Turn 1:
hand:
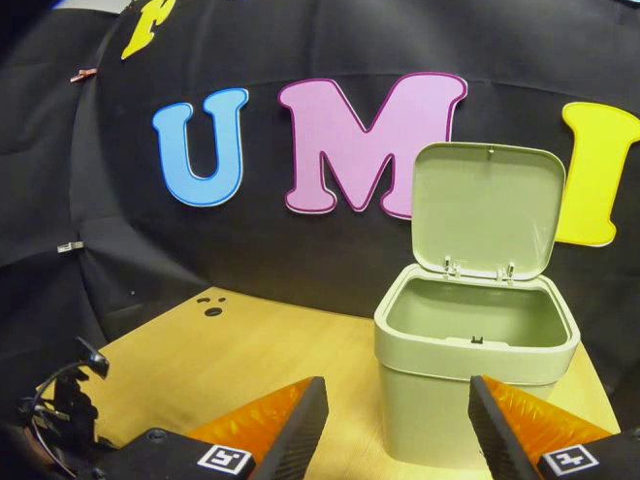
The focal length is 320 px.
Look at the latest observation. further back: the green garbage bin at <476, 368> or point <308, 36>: point <308, 36>
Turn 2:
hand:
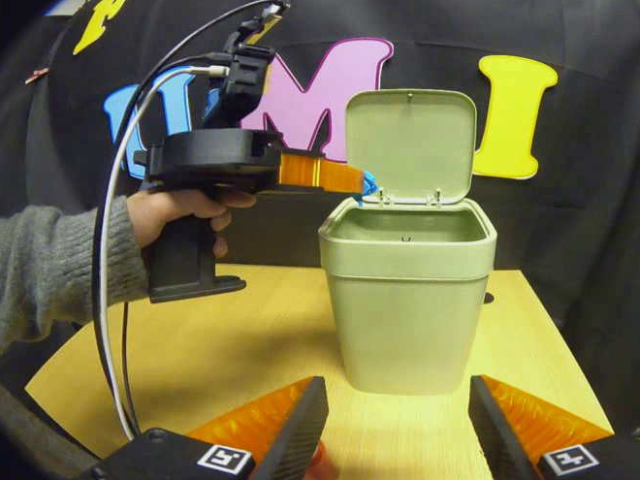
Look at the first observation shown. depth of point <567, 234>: 426 mm
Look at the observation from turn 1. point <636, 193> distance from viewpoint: 329 mm
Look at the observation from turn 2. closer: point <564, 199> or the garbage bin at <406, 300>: the garbage bin at <406, 300>
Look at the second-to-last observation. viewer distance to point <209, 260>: 871 mm
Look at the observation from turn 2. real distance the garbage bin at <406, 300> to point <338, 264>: 84 mm
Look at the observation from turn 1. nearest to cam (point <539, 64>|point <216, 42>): point <539, 64>
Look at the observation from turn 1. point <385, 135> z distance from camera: 510 mm
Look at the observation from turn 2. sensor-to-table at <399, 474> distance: 251 mm
